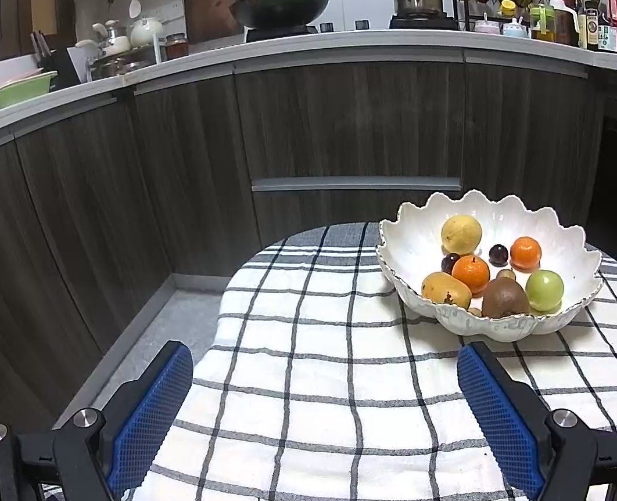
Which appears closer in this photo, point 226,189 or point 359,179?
point 359,179

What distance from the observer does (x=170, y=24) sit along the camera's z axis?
1.286 metres

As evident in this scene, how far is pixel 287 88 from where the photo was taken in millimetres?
857

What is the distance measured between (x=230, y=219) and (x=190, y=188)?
161 mm

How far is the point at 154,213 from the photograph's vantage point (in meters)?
1.146

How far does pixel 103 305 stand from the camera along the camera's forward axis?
92.6 centimetres

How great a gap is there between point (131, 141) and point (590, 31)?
1.481 metres

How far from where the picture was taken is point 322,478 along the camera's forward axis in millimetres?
236

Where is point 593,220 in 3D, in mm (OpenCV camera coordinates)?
(794, -83, 764)

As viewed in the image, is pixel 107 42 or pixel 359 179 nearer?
pixel 359 179

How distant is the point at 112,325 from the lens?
0.961 meters

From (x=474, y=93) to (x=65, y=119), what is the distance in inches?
41.17

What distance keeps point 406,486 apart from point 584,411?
185 millimetres

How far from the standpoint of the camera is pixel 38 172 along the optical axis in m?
0.665

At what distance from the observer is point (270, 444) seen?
26.9 centimetres

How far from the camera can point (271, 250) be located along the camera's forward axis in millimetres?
558

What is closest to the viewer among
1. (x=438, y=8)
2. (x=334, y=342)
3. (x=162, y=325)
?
(x=334, y=342)

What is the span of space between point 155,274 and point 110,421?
121.7 centimetres

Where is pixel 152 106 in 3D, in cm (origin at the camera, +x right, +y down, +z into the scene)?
(-47.4, -43.1, 94.4)

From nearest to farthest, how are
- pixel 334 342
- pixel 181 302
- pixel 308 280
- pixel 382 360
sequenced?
pixel 382 360 < pixel 334 342 < pixel 308 280 < pixel 181 302

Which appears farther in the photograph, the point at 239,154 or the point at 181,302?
the point at 181,302

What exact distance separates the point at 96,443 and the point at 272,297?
387 millimetres

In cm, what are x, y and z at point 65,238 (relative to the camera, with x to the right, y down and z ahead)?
(-63.3, -2.9, 77.4)
